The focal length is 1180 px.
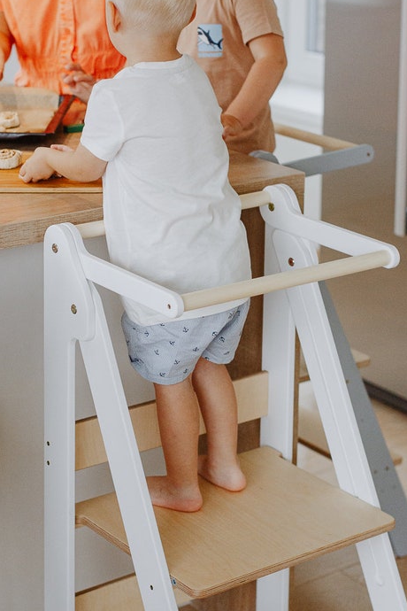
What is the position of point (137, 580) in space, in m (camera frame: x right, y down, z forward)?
(-0.10, 0.41, 1.73)

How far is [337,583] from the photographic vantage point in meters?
2.45

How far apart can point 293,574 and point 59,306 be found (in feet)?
3.38

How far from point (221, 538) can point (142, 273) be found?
41 cm

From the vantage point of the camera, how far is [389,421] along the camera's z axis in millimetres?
3155

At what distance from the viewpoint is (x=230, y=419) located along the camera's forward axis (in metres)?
1.87

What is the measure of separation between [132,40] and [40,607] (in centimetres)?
106

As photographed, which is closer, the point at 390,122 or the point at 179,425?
the point at 179,425

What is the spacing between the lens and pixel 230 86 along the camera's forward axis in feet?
7.42

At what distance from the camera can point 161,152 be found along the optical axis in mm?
1633

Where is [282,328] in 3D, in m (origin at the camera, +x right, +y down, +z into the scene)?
(0.13, 0.04, 1.98)

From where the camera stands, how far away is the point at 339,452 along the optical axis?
6.11ft

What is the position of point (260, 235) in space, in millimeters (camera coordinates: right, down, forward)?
(100, -121, 2074)

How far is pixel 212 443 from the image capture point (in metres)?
1.87

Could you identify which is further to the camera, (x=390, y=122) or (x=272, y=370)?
(x=390, y=122)

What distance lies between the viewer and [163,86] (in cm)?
164

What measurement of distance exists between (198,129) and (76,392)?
58 cm

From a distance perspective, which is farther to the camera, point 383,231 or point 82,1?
point 383,231

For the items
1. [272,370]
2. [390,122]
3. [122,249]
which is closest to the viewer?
[122,249]

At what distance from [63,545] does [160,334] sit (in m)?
0.36

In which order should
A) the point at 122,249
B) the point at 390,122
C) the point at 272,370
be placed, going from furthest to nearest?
the point at 390,122 > the point at 272,370 > the point at 122,249

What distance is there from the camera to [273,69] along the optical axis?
2146 millimetres

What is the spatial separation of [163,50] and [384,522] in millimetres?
764
